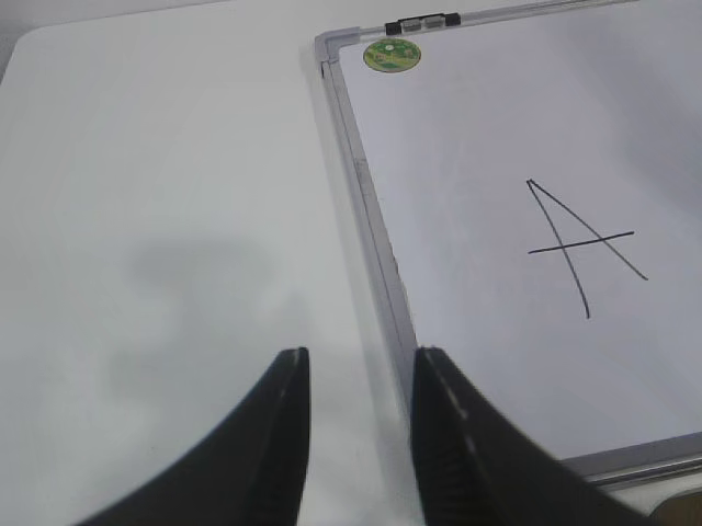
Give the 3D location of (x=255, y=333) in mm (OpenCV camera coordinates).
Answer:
(-68, 63, 384)

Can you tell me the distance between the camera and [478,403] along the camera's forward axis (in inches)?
3.63

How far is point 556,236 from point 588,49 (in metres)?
0.257

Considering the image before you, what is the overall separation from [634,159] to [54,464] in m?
0.489

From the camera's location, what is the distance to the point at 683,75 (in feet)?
1.737

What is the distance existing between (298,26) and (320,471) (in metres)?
0.490

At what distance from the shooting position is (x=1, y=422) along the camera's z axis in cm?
35.3

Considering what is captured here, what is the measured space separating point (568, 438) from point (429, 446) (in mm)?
265

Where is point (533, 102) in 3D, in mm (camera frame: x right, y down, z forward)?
(173, -136, 515)

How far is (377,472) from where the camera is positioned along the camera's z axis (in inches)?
12.71

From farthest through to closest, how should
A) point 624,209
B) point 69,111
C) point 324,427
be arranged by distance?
point 69,111 > point 624,209 > point 324,427

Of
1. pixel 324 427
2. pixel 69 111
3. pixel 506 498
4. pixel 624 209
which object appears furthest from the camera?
pixel 69 111

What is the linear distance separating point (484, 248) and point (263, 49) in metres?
0.347

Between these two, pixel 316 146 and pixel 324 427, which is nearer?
pixel 324 427

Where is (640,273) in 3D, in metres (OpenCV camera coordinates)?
(0.210, 0.021, 0.395)

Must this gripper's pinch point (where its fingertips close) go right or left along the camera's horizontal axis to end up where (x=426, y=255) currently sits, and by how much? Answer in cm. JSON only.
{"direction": "right", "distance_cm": 5.5}

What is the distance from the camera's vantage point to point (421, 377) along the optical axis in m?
0.105

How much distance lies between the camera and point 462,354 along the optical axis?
36.2cm

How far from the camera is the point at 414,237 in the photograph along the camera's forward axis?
425 millimetres

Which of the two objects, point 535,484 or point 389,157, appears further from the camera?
point 389,157

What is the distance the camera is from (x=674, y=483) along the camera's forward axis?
0.306 metres

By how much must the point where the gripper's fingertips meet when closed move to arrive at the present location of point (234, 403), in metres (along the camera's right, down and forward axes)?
(-0.079, 0.068, 0.233)

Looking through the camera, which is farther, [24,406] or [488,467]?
[24,406]

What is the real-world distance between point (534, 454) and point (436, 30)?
1.935ft

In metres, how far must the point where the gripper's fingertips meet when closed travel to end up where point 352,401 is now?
0.239

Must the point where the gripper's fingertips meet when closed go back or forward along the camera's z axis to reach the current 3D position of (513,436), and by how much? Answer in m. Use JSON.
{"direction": "back", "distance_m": 0.037}

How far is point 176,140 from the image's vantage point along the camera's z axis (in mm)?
513
